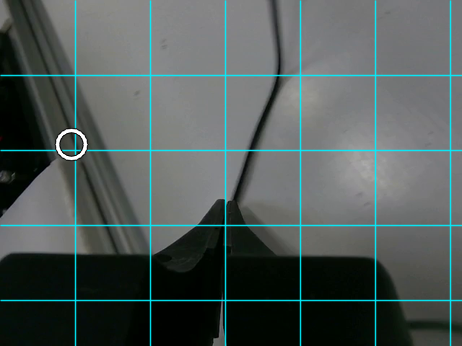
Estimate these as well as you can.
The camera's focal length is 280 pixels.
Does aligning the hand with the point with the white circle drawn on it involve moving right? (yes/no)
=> no
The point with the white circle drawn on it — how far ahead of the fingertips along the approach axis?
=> That'd be 0.088 m.
